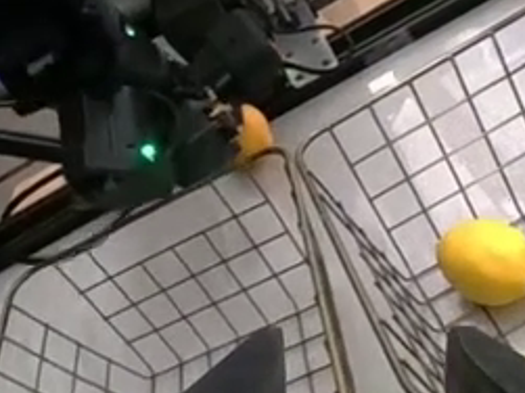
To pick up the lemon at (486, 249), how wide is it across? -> I'd say 60 millimeters.
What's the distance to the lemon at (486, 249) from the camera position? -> 404 millimeters, roughly.
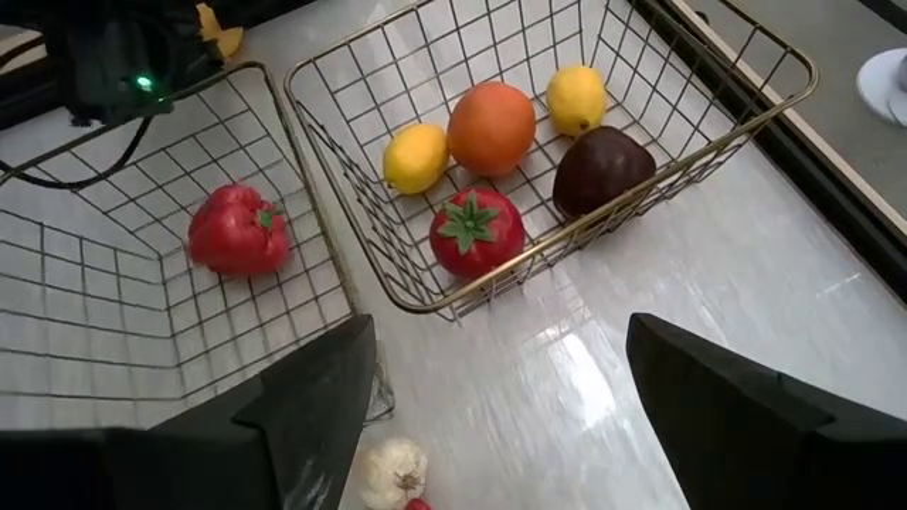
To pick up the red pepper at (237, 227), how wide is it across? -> I'd say 73 millimeters.
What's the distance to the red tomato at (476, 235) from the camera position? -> 323 millimeters, roughly.
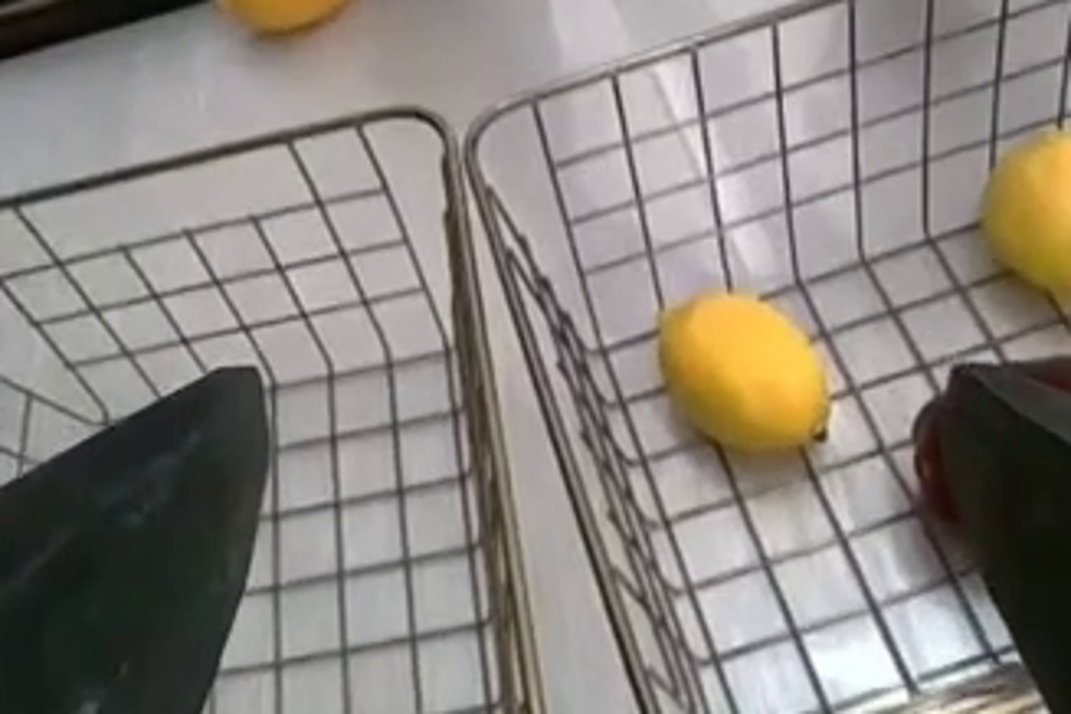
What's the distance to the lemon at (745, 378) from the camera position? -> 372 millimeters, roughly.
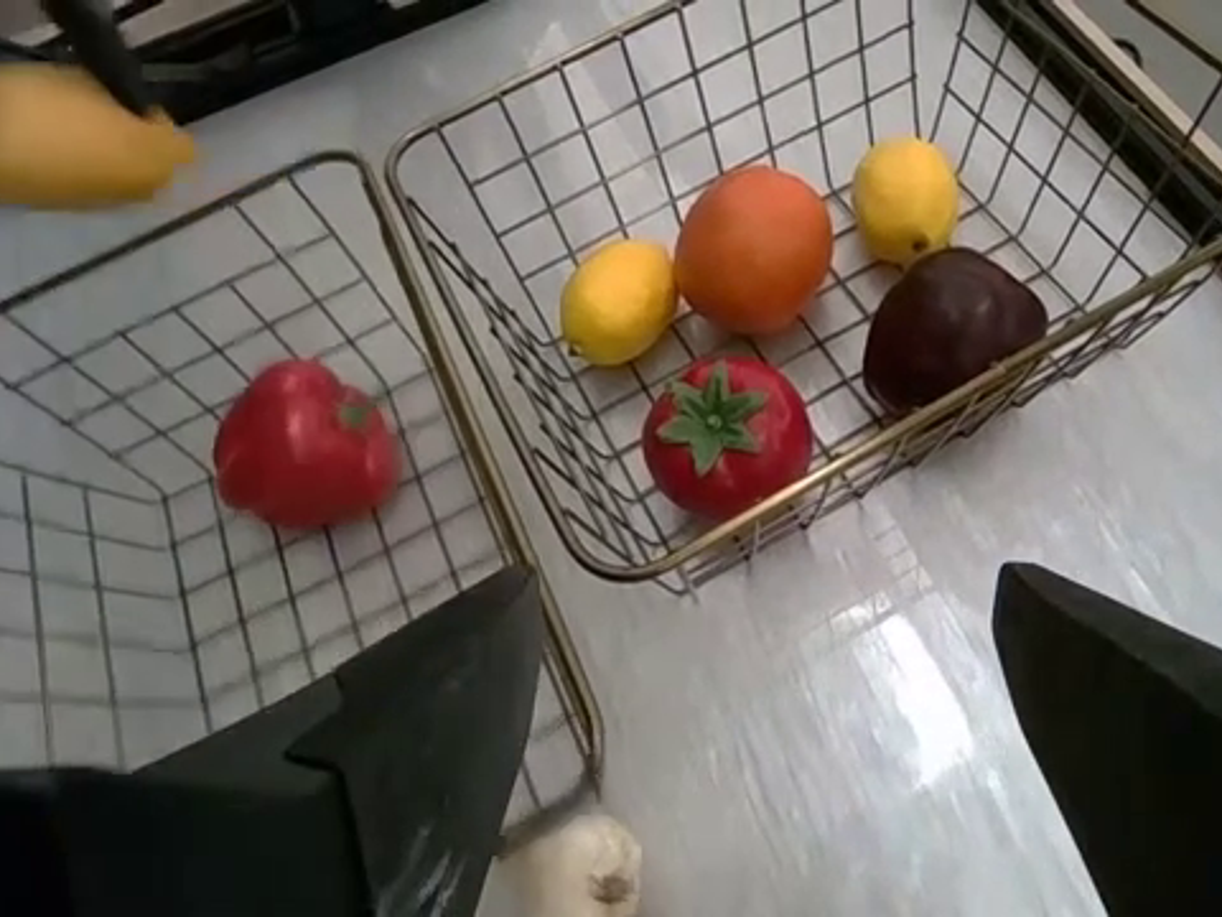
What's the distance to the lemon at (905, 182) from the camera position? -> 392 millimeters, roughly.
